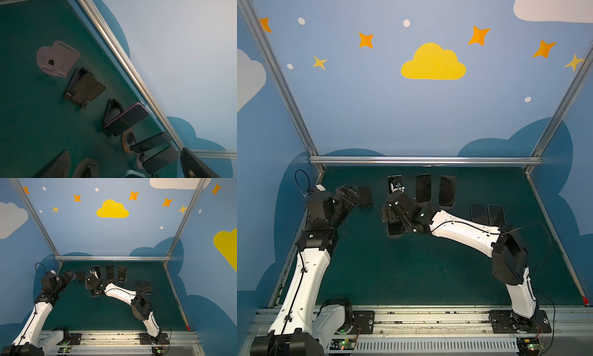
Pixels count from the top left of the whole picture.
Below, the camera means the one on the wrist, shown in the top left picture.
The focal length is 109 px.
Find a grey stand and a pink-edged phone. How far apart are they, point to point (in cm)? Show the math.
Grey stand: pixel (57, 58), depth ≈ 26.0 cm
Pink-edged phone: pixel (126, 117), depth ≈ 35.5 cm
Offset in the image plane ≈ 22.6 cm
Depth offset = 35.5 − 26.0 = 9.5 cm
Distance = √(offset in the image plane² + depth offset²) = √(22.6² + 9.5²) = 24.5 cm
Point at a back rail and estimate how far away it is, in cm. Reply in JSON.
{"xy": [123, 56], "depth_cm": 44.7}
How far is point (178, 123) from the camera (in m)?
0.692
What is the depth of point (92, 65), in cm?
42.3
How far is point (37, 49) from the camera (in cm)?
29.1
